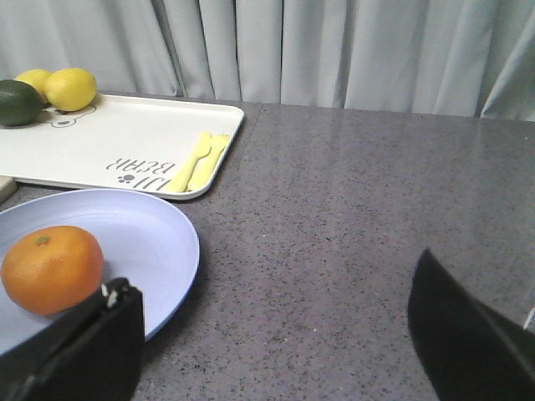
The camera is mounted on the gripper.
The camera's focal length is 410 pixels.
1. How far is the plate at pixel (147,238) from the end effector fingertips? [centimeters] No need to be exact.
32 centimeters.
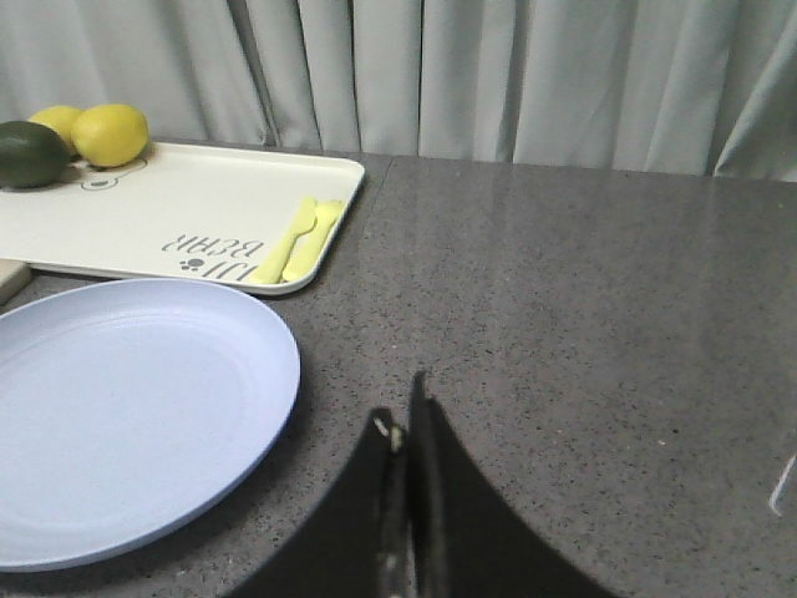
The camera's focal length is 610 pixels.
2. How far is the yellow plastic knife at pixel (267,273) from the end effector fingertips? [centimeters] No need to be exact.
40 centimeters.
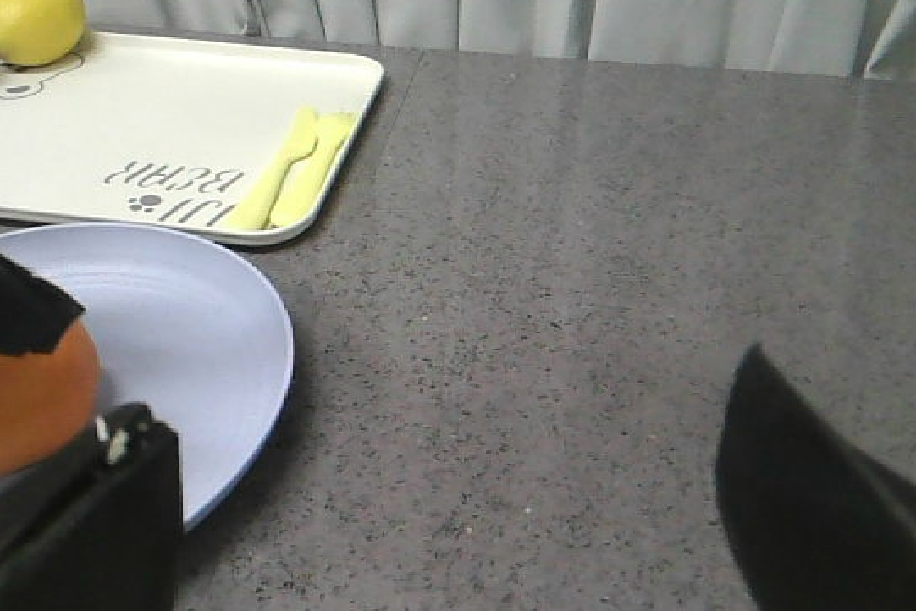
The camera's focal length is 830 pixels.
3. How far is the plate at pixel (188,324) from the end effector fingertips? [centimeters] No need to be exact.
32 centimeters.
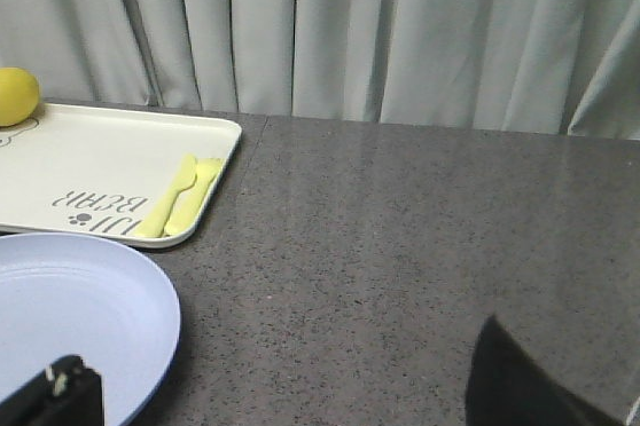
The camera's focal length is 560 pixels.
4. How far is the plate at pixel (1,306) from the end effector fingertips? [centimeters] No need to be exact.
36 centimeters.
